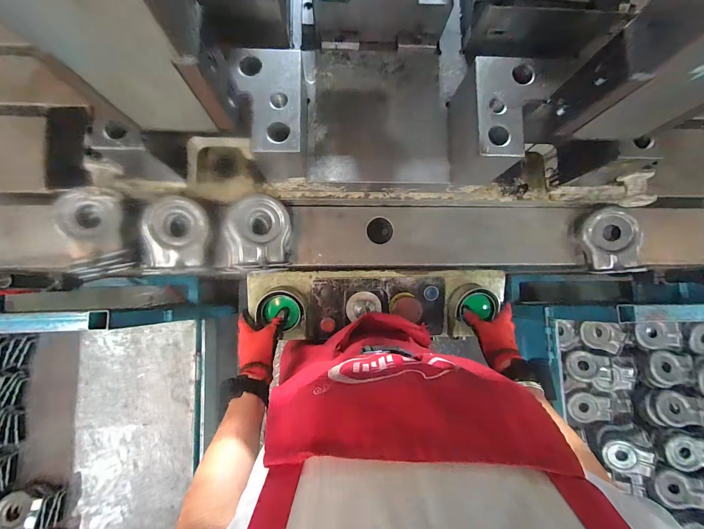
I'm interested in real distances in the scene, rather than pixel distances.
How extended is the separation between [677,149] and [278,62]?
76.3 centimetres

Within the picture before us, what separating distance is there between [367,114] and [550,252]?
0.459m

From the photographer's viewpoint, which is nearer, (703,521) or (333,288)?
(333,288)

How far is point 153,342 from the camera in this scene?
37.04 inches

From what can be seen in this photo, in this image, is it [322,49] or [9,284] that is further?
[9,284]

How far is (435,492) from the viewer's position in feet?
0.684

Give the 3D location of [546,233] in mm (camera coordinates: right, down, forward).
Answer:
(384, -61, 632)

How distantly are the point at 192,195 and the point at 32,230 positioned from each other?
323 mm

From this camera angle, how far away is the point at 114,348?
3.077 feet

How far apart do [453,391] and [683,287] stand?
48.82 inches

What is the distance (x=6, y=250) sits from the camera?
567 millimetres

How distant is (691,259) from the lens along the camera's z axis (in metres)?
0.663

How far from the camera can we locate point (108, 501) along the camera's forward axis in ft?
2.850

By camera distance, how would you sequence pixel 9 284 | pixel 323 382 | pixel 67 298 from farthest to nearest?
1. pixel 67 298
2. pixel 9 284
3. pixel 323 382

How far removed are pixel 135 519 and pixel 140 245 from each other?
819 mm

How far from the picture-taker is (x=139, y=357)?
0.934 meters

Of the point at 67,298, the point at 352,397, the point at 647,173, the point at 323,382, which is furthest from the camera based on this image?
the point at 67,298

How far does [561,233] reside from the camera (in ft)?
2.082

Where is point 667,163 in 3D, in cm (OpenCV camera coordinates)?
(63.4, -20.3, 64.3)

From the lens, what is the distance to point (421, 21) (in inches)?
19.15

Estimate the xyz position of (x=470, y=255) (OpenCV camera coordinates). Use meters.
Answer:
(0.230, -0.018, 0.620)

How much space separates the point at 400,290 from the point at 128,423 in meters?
0.873

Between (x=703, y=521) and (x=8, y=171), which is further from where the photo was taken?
(x=703, y=521)
